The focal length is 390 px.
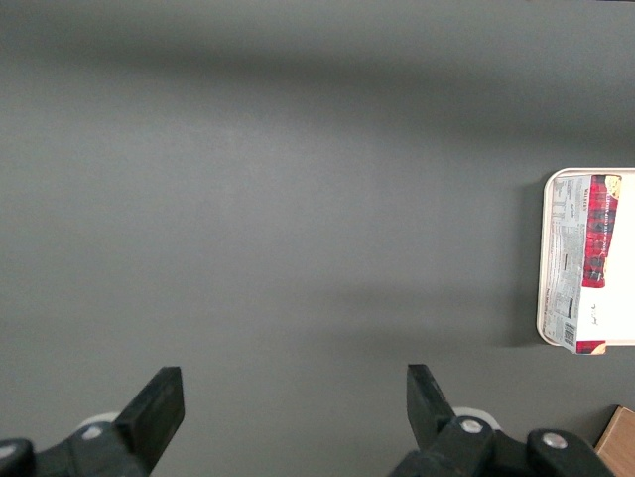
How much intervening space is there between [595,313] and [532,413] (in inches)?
8.01

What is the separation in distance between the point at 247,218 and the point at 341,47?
274 millimetres

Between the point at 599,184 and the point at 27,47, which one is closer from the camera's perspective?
the point at 599,184

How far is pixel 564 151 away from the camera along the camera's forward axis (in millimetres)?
557

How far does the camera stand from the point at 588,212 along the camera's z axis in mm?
493

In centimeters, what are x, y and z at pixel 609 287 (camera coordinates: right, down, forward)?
(39.1, 5.9, 51.7)

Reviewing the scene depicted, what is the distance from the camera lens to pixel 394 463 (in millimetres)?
639

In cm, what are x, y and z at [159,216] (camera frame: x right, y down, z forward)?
(-23.3, -4.0, 55.6)

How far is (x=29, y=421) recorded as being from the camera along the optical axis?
59.0 cm

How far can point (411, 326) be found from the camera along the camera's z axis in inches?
22.90

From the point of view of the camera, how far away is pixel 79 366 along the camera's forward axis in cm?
58.0

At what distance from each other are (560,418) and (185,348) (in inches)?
23.74

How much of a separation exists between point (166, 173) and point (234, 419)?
1.270 feet

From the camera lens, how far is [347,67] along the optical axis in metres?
0.54

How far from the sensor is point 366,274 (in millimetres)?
570

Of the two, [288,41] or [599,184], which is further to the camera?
[288,41]

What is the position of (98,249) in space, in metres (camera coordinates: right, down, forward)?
(-0.324, 0.009, 0.560)

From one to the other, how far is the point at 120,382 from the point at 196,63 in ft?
1.59

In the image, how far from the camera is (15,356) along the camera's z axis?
1.889 feet

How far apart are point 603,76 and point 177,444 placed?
854 millimetres
